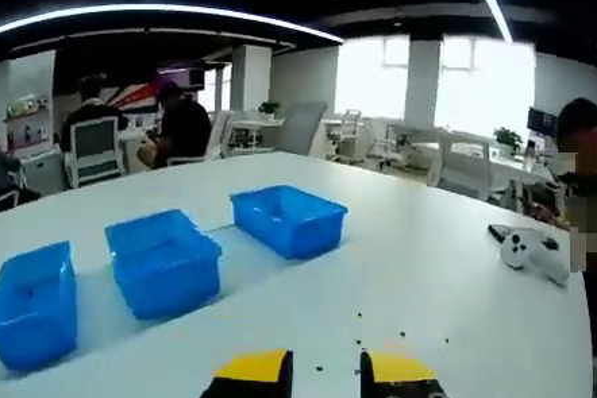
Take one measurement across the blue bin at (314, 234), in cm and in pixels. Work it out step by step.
True size: about 18.5 cm
Edge pixels: (232, 201), (340, 241)
Size in pixels = sqrt((340 - 232)^2 + (241 - 201)^2) = 115 px
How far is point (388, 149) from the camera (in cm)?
435.2
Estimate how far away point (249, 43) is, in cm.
474.6
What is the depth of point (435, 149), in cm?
207.8
